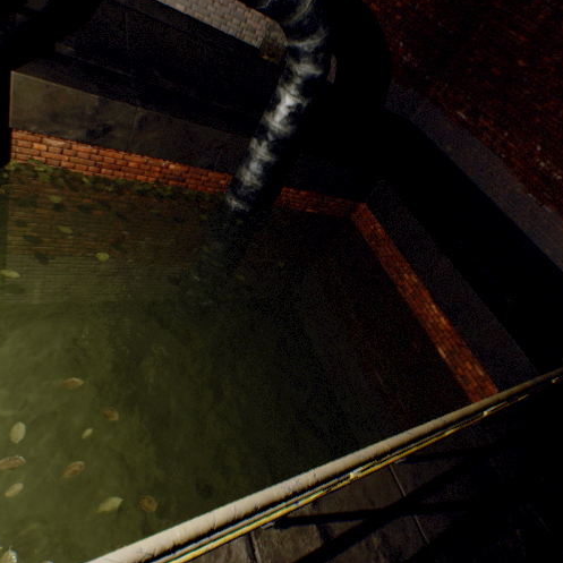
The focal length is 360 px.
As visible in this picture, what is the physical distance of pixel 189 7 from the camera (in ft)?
19.1

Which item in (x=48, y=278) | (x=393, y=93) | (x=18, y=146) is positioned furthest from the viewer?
(x=393, y=93)

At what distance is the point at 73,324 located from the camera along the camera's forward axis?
7.26m

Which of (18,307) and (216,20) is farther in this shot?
(18,307)

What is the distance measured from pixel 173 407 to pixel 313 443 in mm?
3074

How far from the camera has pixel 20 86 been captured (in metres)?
4.07

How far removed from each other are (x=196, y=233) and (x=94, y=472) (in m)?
4.32

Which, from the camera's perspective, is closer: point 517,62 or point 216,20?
point 216,20

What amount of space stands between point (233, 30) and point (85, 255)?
4753 millimetres

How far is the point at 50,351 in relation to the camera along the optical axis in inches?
275

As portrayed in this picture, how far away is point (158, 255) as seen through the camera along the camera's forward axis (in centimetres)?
702

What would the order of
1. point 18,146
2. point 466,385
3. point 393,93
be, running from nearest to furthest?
point 18,146 → point 466,385 → point 393,93

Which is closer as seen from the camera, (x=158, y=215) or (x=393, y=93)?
(x=158, y=215)

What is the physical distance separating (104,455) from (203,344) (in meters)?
2.73

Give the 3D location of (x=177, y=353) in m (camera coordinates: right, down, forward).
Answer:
(-2.23, 1.55, 8.16)

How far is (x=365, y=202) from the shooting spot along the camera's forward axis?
7.79m

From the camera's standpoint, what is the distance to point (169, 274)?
7.59 metres

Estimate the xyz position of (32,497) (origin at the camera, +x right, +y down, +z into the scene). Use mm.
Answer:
(-3675, 3191, 5917)

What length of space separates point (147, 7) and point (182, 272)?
4610mm

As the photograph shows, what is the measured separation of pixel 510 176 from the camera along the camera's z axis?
738cm

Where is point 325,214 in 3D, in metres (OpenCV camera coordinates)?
(0.98, -1.47, 7.80)

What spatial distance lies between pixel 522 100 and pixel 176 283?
836cm

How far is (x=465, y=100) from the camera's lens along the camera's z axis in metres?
8.17
